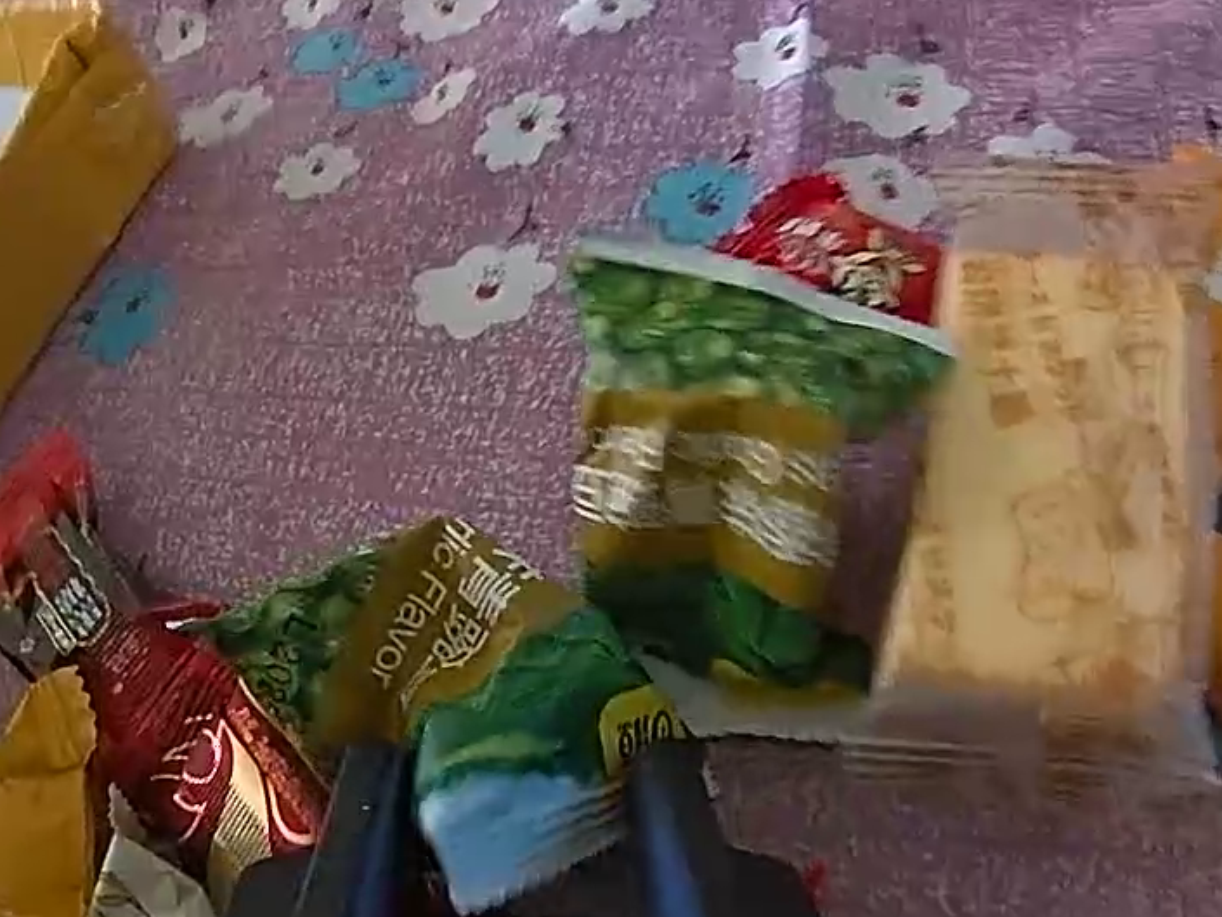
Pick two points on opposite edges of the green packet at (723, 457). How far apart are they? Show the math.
True size ≈ 5.2 cm
Opposite edges: (671, 661), (772, 270)
Size in the image = sqrt((772 - 671)^2 + (661 - 270)^2) = 404 px
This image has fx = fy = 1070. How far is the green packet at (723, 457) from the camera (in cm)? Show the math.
Distance from the camera = focal length * true size / size in the image = 1070 * 5.2 / 404 = 13.8 cm
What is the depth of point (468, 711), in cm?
11.6
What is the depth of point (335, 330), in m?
0.20
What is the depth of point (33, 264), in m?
0.22
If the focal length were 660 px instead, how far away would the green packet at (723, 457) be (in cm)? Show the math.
Distance from the camera = focal length * true size / size in the image = 660 * 5.2 / 404 = 8.5 cm
